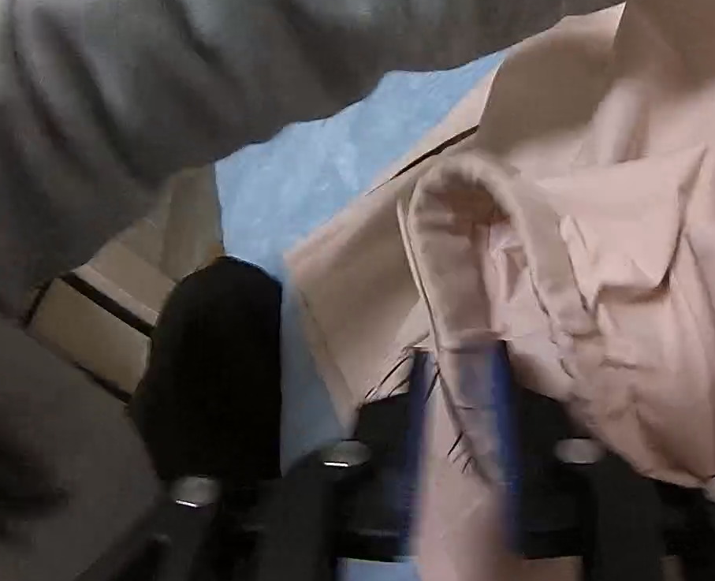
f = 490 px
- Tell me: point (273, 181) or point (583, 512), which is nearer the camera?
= point (583, 512)
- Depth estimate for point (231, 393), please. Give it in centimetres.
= 32.1
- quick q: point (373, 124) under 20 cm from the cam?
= nope
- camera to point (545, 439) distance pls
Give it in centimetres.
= 7.6
